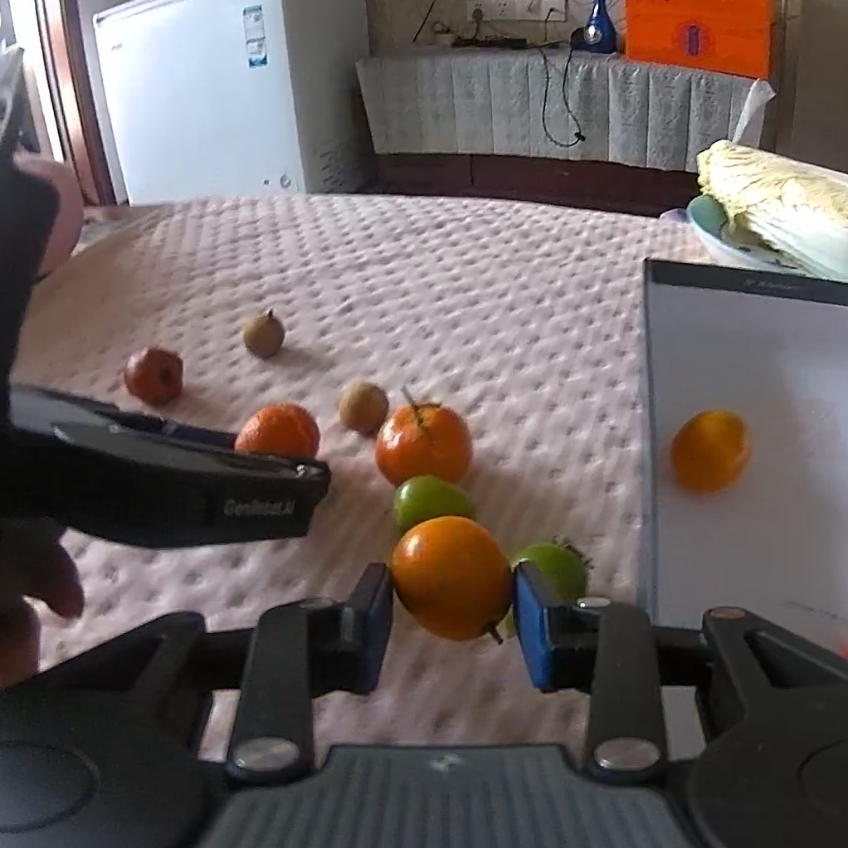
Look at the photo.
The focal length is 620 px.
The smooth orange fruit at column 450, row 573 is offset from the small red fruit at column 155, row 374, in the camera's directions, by 16.2 centimetres to the right, 6.0 centimetres down and 18.0 centimetres back.
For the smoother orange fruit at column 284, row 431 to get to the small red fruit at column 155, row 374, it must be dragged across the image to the left.
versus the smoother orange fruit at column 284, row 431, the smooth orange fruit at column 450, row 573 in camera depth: closer
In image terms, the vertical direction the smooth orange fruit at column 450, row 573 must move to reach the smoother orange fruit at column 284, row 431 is up.
